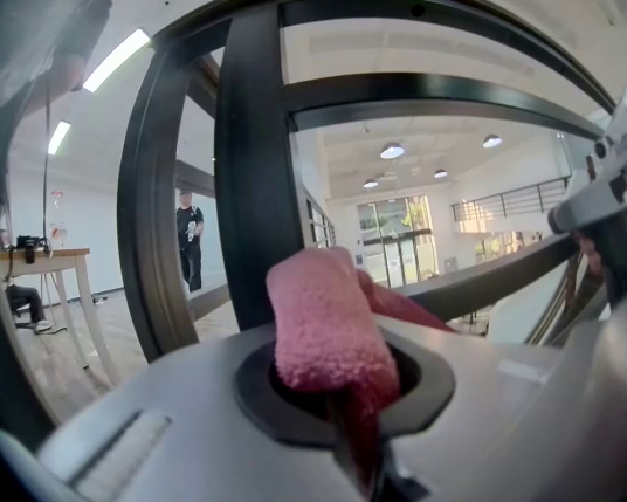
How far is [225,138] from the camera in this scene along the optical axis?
0.112 m

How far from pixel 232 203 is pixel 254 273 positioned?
51 millimetres

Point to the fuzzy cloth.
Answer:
(326, 320)

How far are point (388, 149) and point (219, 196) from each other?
383.3 cm

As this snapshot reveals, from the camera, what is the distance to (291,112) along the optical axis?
0.349 ft

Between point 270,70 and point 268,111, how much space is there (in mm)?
42

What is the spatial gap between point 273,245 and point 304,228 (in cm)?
2.6

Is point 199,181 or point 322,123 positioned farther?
point 199,181

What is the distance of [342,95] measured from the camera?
10.0cm

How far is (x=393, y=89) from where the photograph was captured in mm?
94

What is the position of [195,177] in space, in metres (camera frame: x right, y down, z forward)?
(-0.176, -0.102, 0.223)

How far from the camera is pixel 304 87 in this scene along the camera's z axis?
0.331 feet

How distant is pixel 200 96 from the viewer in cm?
21.8

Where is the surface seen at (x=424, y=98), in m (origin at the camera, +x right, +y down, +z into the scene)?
(0.088, -0.122, 0.094)

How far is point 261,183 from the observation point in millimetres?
112

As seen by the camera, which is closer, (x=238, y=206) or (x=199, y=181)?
(x=238, y=206)

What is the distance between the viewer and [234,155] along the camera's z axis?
4.42 inches
